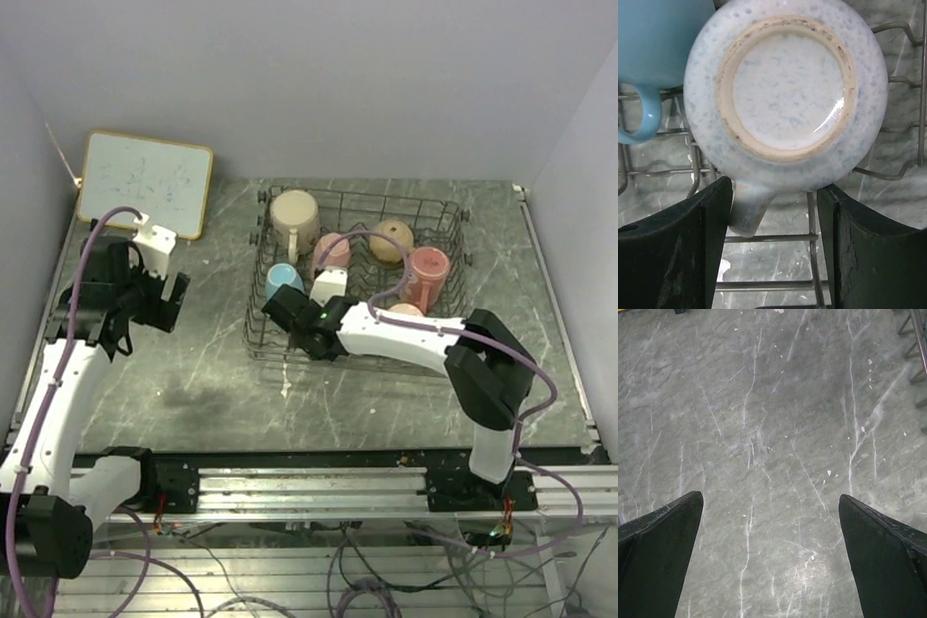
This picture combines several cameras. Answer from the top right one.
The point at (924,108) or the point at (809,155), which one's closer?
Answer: the point at (809,155)
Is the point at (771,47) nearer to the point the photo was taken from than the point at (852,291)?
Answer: no
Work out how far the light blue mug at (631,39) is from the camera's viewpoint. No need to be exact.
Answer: 10cm
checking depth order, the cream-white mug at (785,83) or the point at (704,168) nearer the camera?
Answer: the cream-white mug at (785,83)
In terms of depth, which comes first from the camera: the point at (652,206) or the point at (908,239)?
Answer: the point at (908,239)
